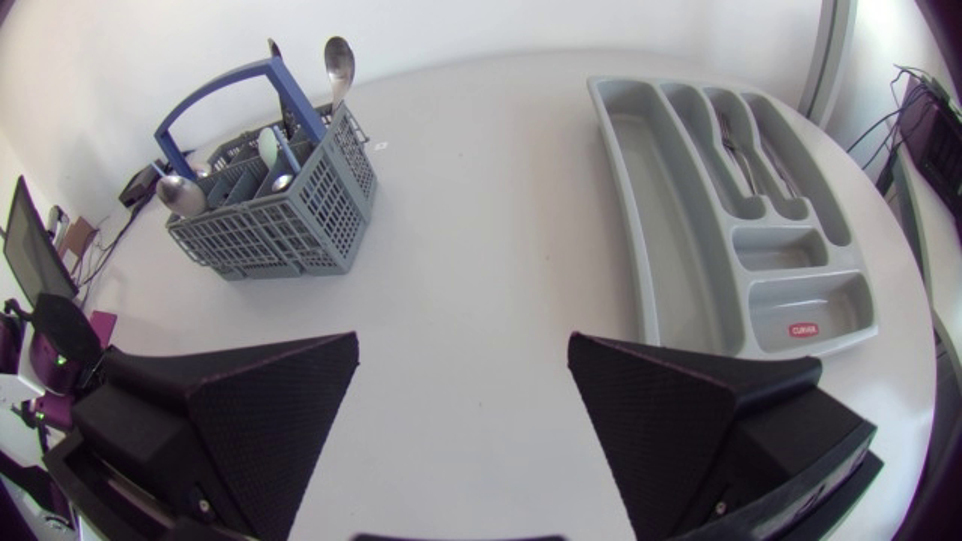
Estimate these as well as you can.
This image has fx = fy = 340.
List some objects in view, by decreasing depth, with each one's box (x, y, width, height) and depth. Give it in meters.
metal spoon: [325, 36, 30, 78], 0.290 m
gray dishwasher cutlery basket: [155, 57, 222, 223], 0.276 m

